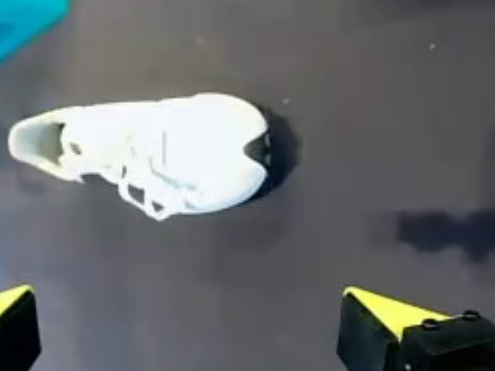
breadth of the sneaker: 0.101 m
